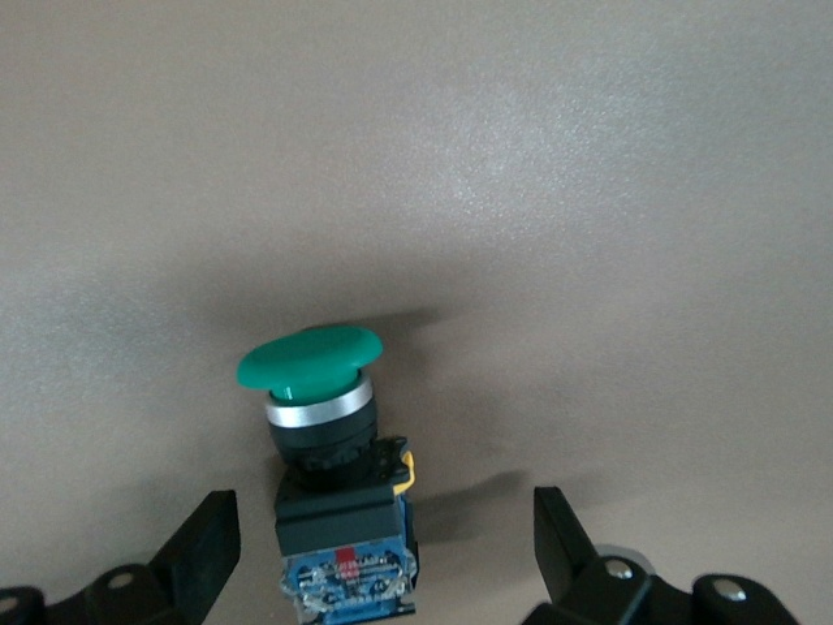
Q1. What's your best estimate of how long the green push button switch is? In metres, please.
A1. 0.038

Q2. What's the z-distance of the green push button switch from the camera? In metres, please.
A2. 0.130

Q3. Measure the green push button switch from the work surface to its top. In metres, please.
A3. 0.024

